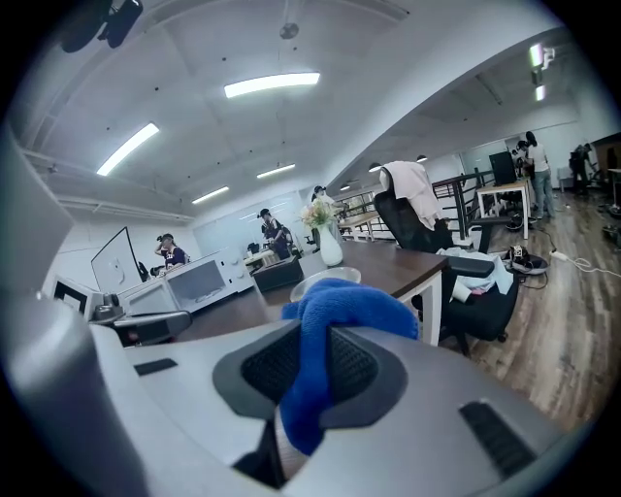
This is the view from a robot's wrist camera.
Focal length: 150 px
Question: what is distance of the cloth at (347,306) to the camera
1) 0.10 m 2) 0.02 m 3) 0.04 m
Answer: 1

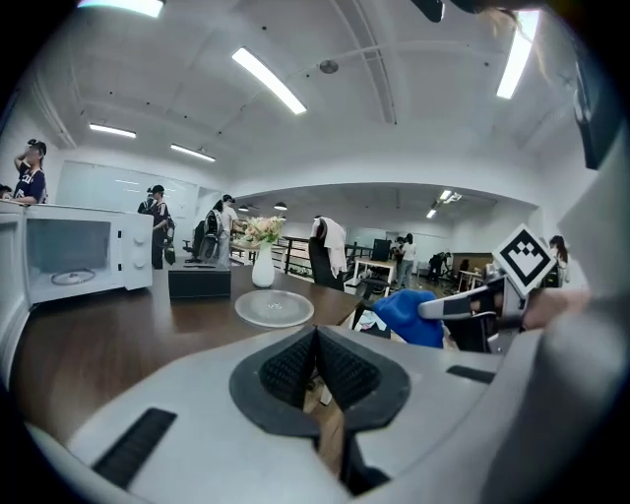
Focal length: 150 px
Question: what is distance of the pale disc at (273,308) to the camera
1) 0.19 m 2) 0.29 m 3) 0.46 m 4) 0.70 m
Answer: 3

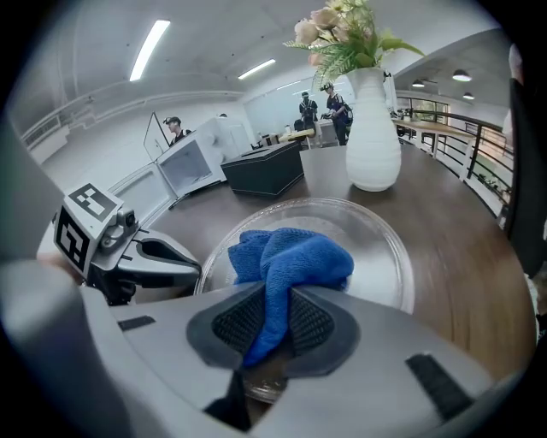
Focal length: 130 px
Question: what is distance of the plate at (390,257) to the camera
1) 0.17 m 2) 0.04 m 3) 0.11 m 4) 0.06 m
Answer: 3

